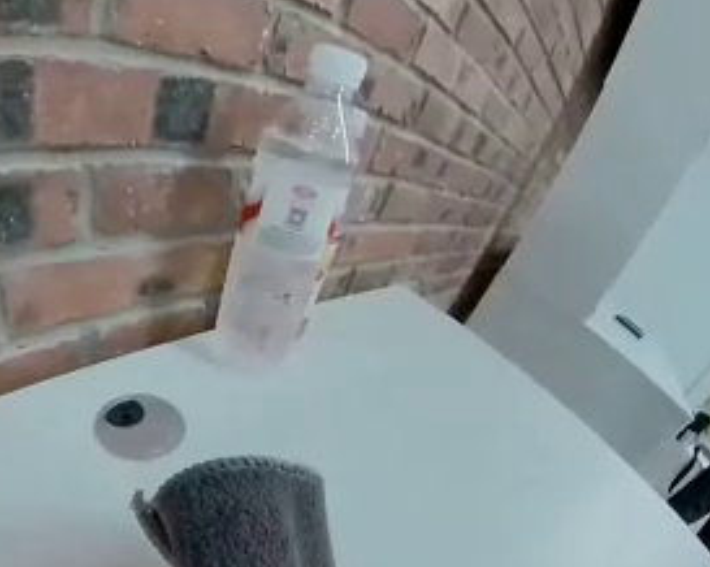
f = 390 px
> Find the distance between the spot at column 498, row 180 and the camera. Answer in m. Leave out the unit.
0.865
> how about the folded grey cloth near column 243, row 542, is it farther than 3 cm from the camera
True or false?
true
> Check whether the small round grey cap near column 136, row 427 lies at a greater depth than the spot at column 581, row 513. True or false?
false
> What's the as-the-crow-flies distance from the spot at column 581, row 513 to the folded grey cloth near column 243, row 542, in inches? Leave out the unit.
15.5
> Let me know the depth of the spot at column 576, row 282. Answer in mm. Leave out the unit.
980
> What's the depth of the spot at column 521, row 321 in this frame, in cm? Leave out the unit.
105.4
